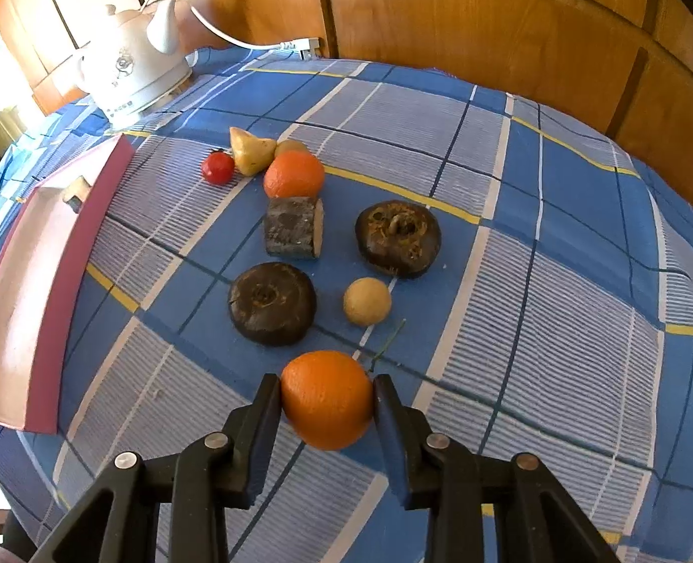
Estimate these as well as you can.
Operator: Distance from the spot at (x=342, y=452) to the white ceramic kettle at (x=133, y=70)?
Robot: 18.1 in.
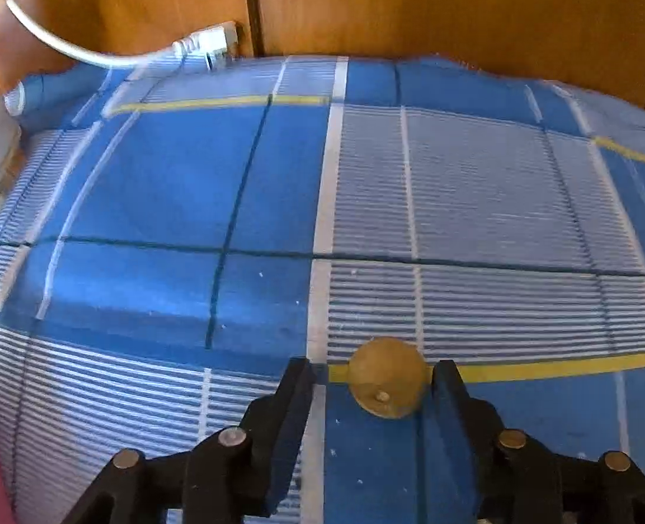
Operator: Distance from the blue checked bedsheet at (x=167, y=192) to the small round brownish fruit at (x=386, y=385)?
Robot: 5.4 in.
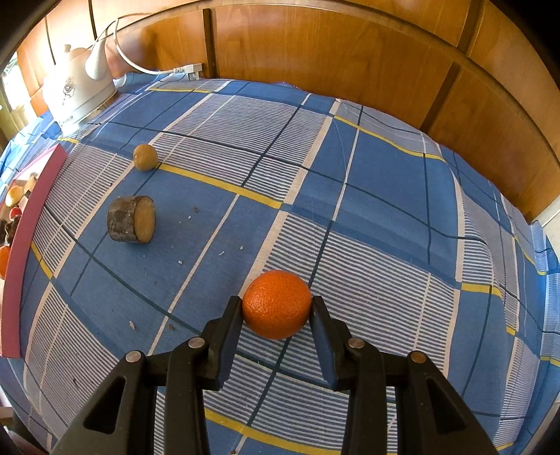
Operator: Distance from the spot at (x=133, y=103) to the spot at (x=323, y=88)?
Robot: 12.3 in.
